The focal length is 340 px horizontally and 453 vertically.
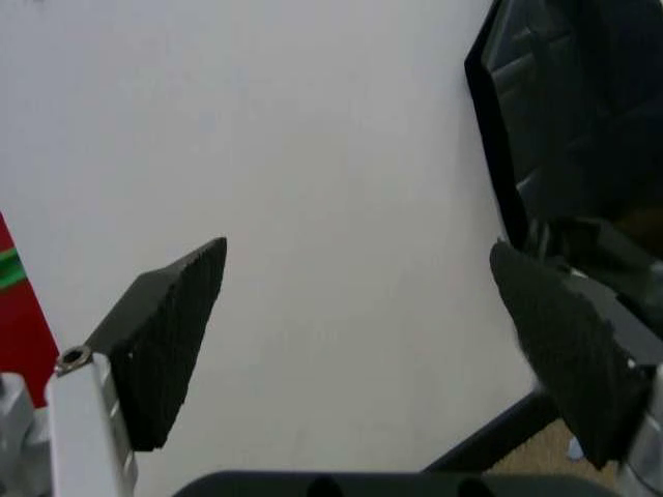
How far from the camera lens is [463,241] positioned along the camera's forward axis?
0.514 meters

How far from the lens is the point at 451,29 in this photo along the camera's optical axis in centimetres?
49.0

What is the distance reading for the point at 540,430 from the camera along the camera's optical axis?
566 mm

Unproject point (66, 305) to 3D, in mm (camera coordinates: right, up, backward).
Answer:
(-314, -50, -396)

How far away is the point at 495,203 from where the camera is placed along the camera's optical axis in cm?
52.5

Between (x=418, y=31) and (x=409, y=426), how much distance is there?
0.437 metres

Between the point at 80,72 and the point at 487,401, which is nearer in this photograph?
the point at 80,72

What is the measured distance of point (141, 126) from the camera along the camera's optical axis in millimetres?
404

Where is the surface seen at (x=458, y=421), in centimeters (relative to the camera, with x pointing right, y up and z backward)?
(20.3, -20.4, -53.1)

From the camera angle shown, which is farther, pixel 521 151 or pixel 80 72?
pixel 521 151

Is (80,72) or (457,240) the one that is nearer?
(80,72)

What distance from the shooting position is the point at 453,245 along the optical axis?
0.510m

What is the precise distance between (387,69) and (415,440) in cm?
41.5

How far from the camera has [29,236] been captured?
0.383m

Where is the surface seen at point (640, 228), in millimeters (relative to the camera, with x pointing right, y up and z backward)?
(514, 27, -554)

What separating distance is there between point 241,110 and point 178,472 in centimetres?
36.3

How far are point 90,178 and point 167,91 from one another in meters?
0.119

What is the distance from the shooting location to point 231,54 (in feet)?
1.390

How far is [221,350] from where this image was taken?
440 mm

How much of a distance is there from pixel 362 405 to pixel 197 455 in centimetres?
23.0

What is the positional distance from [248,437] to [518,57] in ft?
1.806
